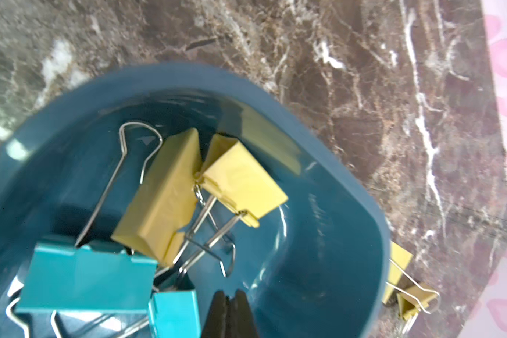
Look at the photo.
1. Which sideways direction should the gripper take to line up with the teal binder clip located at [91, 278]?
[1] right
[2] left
2
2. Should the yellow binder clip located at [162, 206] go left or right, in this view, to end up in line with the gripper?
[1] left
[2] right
2
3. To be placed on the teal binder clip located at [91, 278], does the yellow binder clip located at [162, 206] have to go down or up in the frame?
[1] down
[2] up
1
